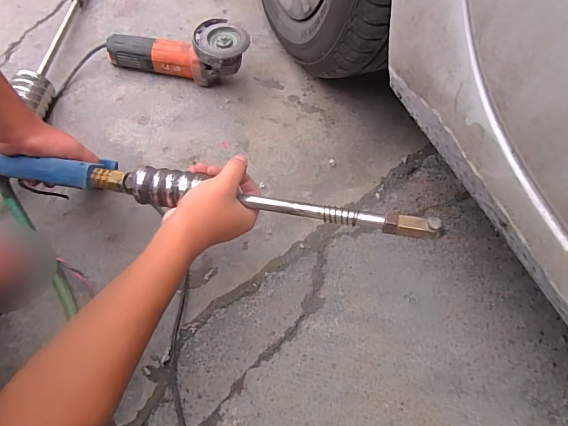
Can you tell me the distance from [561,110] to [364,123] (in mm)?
488

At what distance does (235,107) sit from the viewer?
71.1 cm

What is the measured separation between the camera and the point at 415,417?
0.471m

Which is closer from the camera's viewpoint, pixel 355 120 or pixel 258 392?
pixel 258 392

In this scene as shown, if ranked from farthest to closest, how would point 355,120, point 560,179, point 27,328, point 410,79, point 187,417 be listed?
point 355,120 → point 27,328 → point 187,417 → point 410,79 → point 560,179

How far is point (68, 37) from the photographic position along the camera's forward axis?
745mm

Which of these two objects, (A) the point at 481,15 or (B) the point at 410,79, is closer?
(A) the point at 481,15

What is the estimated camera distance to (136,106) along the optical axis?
686 mm

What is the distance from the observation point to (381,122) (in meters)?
0.720

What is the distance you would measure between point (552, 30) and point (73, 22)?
0.864 meters

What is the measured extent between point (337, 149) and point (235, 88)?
23.4 cm

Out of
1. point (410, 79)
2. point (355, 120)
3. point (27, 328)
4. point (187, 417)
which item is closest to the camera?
point (410, 79)

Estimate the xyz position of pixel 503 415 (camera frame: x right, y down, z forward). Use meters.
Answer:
(0.269, 0.249, 0.477)

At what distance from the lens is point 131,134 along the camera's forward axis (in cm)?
65.8

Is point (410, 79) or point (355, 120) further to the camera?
point (355, 120)

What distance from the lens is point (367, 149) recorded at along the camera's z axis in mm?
695

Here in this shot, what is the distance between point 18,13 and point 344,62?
2.387 ft

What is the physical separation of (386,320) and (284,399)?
174mm

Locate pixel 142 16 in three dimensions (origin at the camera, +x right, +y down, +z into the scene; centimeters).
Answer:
(-31.1, -43.0, 79.9)

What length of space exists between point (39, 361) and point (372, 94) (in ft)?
2.234

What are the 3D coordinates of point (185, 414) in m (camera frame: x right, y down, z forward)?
(-0.122, 0.248, 0.452)

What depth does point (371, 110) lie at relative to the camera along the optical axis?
28.70 inches

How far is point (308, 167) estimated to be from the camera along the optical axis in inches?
26.17
